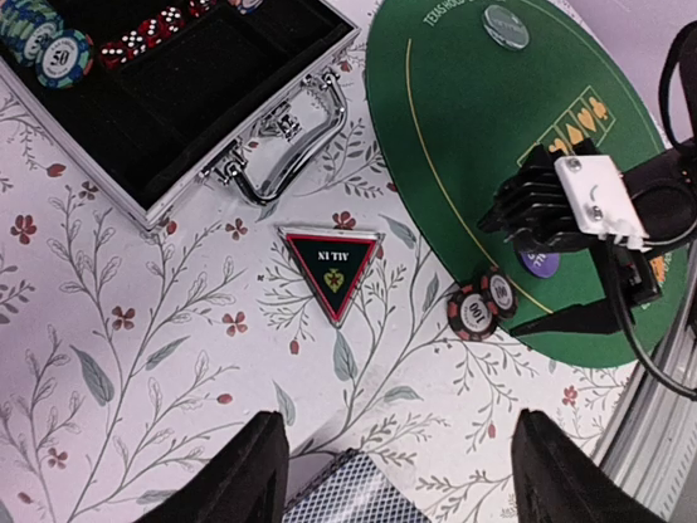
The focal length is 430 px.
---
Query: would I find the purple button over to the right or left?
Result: Right.
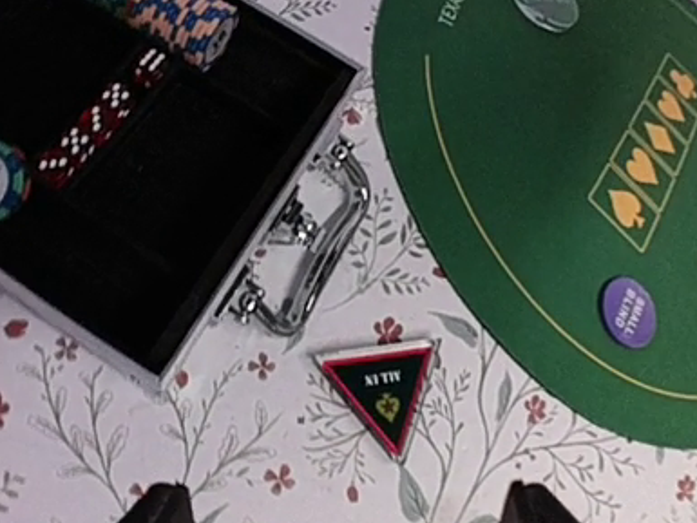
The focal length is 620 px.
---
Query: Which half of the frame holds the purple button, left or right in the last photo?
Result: Right.
